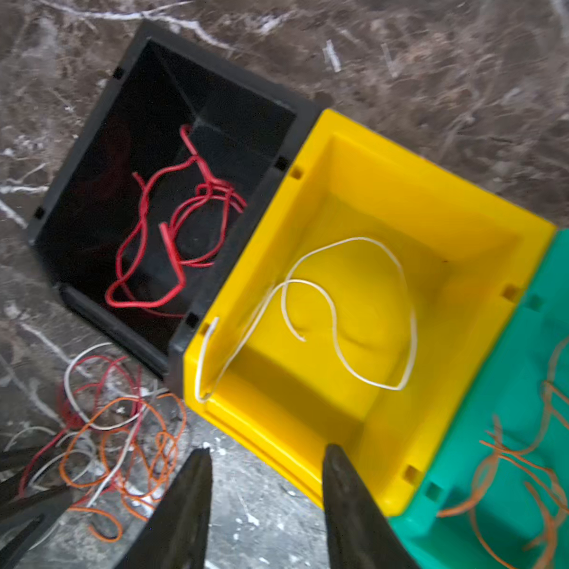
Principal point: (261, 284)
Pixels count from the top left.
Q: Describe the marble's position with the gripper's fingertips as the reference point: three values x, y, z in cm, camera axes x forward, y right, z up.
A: (12.3, 20.1, 16.8)
